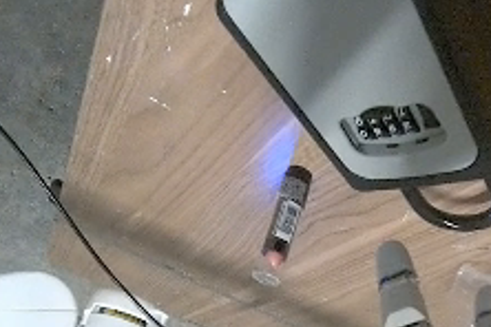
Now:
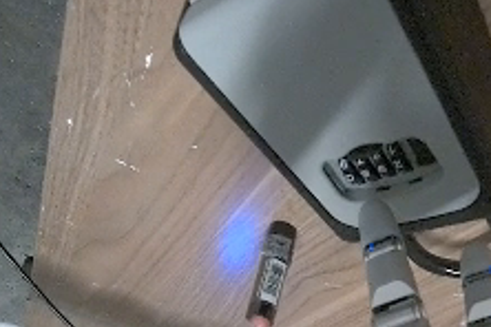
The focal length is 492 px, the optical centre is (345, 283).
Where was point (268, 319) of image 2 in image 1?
[282, 254]
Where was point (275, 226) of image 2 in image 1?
[292, 170]
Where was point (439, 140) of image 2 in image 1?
[443, 108]
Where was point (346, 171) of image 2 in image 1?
[360, 127]
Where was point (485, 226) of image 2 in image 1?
[483, 186]
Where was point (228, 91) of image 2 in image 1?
[263, 53]
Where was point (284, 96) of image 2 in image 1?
[310, 58]
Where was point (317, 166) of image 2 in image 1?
[335, 122]
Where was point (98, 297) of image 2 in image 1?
[121, 223]
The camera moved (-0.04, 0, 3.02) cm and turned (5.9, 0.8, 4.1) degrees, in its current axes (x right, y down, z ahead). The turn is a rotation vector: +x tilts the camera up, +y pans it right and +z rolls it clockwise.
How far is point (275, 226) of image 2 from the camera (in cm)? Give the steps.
Same point in image 1: (292, 170)
Lens distortion: small, but non-square pixels can throw off triangulation
Depth ≈ 31.2 cm
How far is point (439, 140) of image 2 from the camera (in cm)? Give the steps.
Same point in image 1: (443, 108)
Lens distortion: small, but non-square pixels can throw off triangulation
Depth ≈ 17.6 cm
